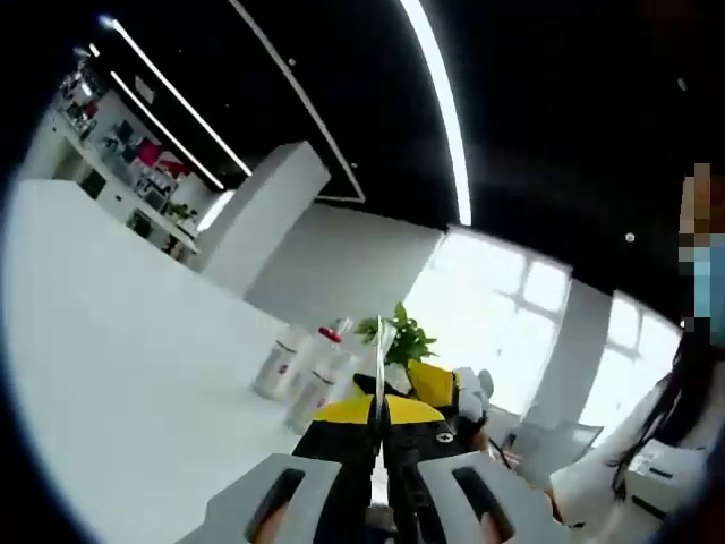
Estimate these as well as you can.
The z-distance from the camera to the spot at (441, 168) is 7.6 feet.
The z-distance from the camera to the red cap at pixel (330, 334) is 1.3 feet.
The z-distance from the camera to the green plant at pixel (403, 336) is 3.3 feet.
